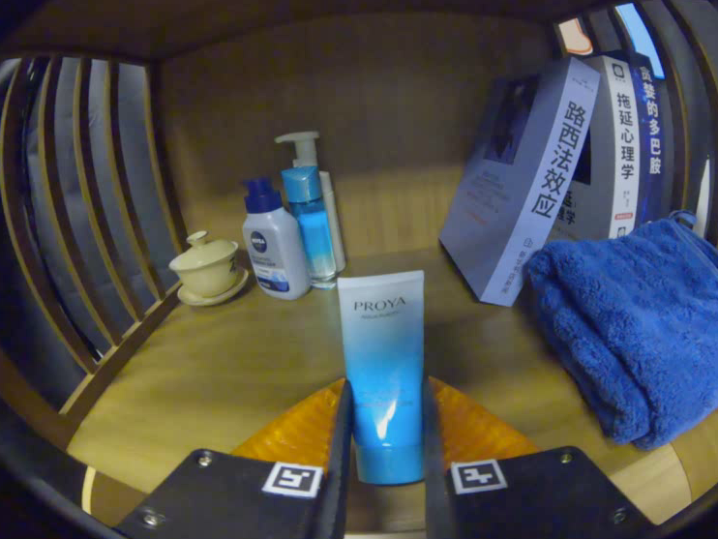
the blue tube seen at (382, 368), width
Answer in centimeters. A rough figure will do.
3 centimeters.
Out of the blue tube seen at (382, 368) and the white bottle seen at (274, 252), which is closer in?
The blue tube.
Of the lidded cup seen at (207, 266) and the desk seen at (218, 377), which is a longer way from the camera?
The lidded cup.
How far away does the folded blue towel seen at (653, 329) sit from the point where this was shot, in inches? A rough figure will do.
5 inches.
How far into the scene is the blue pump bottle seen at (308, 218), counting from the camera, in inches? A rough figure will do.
12 inches.
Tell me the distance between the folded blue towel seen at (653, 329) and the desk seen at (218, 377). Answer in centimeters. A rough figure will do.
29 centimeters.
